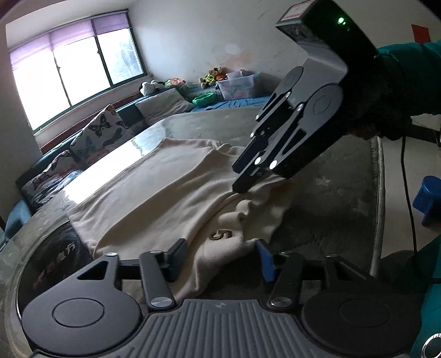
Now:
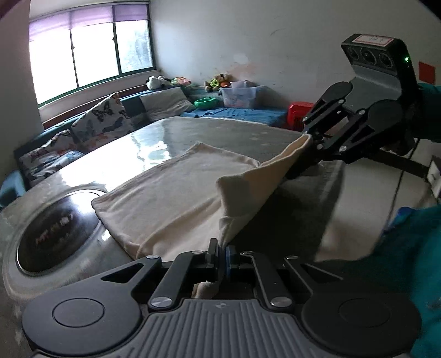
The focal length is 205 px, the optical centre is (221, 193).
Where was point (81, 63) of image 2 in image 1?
[70, 82]
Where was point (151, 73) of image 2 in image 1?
[143, 80]
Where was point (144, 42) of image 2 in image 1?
[130, 51]
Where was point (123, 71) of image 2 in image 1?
[114, 82]
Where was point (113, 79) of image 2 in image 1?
[106, 92]
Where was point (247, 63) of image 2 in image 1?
[239, 52]
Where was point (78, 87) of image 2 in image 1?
[71, 106]
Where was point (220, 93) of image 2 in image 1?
[217, 87]
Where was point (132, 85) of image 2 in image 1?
[126, 95]
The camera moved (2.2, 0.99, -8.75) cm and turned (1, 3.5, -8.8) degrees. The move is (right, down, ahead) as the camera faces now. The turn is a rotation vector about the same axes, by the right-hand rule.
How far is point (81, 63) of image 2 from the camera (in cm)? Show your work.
Match in image 1: (70, 82)
Lens distortion: too large to triangulate
Depth ≈ 189.7 cm
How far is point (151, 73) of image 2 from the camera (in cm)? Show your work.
Match in image 1: (143, 80)
Lens distortion: too large to triangulate
Depth ≈ 276.3 cm
